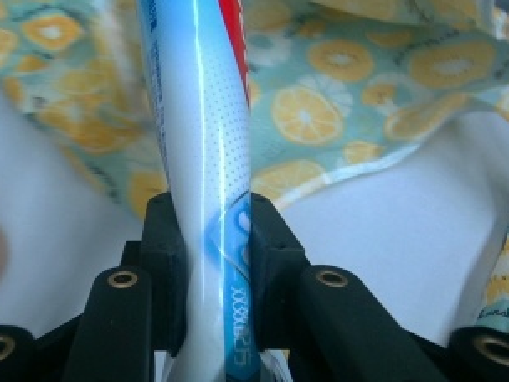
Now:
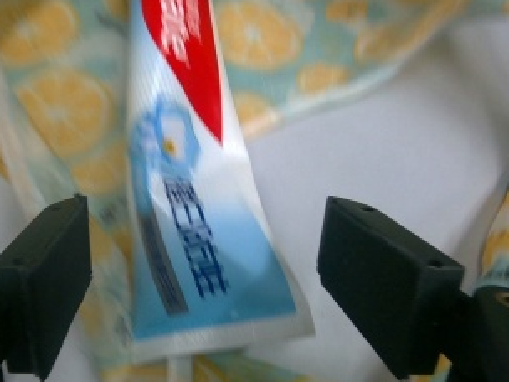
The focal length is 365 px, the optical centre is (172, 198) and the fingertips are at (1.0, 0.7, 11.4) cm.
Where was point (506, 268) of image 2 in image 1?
[507, 308]
